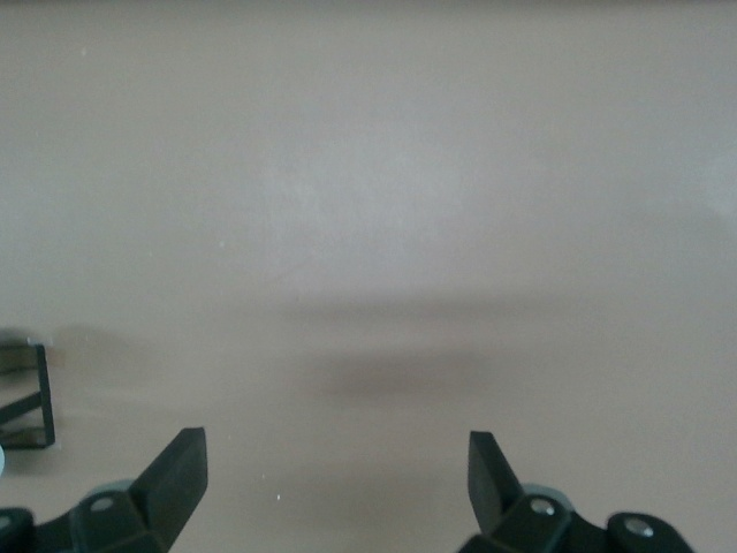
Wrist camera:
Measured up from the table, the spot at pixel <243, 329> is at 0 centimeters.
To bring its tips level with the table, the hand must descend 38 centimeters.
